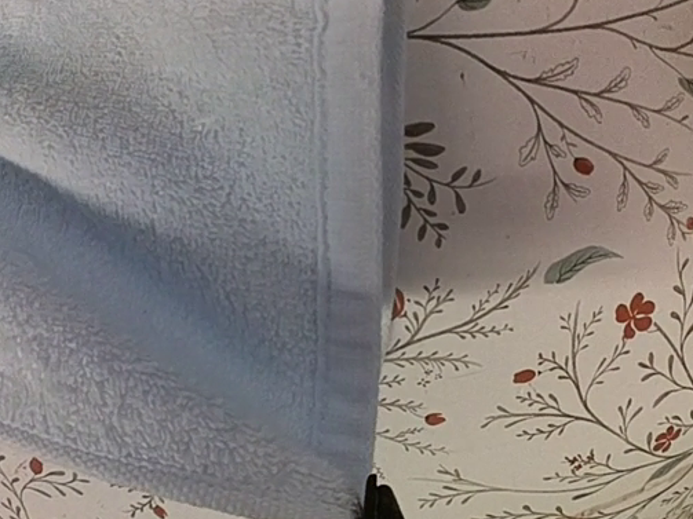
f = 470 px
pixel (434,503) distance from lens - 6.9 inches
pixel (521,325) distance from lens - 6.1 inches
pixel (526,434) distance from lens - 6.6 inches
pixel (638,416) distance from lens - 6.7 inches
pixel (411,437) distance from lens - 6.5 inches
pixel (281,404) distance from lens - 5.6 inches
